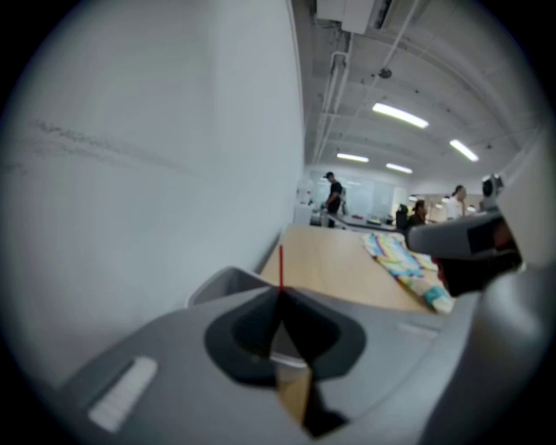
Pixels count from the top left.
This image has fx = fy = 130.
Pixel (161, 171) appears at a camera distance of 106 mm.
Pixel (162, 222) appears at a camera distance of 117 mm.
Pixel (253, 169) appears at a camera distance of 338 mm.
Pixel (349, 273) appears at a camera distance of 337 mm.
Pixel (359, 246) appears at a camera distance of 572 mm.
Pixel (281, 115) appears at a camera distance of 526 mm.
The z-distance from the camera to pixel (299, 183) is 2230 mm.
